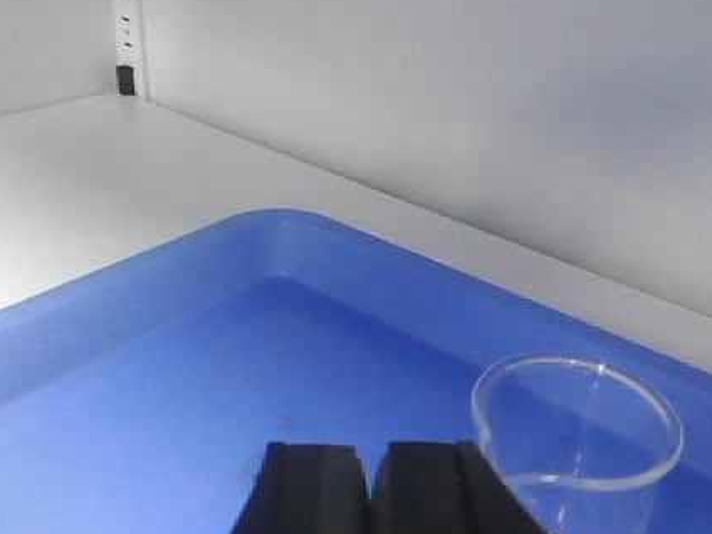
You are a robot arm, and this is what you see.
The photo places the spot at pixel (x=316, y=188) at a depth of 55 centimeters.
In camera coordinates, the spot at pixel (x=269, y=167) has a depth of 59 centimeters.
The spot at pixel (x=103, y=504) lies at roughly 29 centimeters from the camera.
The spot at pixel (x=68, y=523) lies at roughly 29 centimeters from the camera.
A string stretched from the spot at pixel (x=131, y=499) to the spot at pixel (x=316, y=188) would measure 29 centimeters.
Between the spot at pixel (x=665, y=116) and the spot at pixel (x=190, y=36), the one that lies farther from the camera is the spot at pixel (x=190, y=36).
